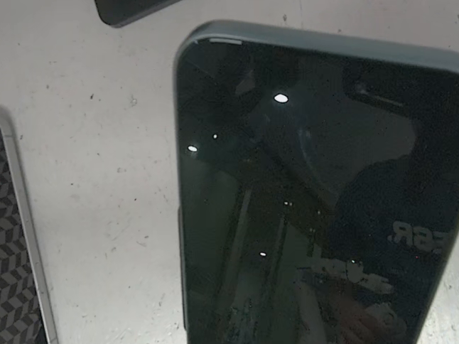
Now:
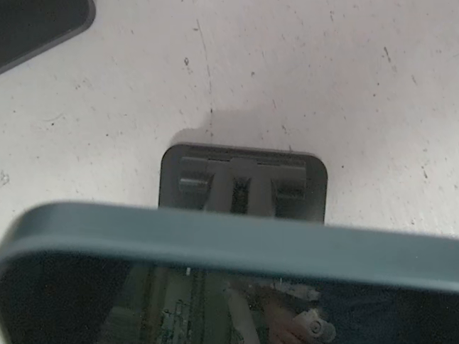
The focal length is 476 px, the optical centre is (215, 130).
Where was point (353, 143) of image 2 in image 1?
hidden
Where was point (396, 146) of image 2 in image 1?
out of view
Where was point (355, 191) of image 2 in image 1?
hidden
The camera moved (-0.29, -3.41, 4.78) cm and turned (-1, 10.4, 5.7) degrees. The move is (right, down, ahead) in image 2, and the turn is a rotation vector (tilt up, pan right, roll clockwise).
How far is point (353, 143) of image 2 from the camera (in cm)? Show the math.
Same point in image 1: hidden, so can't triangulate
Depth ≈ 20.5 cm
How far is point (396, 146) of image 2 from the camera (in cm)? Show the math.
Same point in image 1: out of view, so can't triangulate
Depth ≈ 20.3 cm
